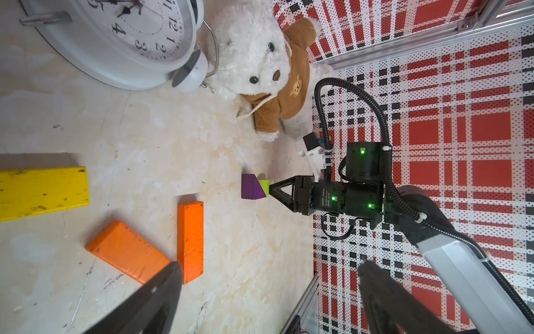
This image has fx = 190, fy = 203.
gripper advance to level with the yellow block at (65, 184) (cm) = 5.5
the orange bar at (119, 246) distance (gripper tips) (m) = 0.155
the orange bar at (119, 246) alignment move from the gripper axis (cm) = 13.5 to the left, 4.9 down
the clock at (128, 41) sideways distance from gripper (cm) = 11.2 to the left
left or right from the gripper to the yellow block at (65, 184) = left
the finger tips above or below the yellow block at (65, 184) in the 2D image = below
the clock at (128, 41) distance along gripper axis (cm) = 11.3
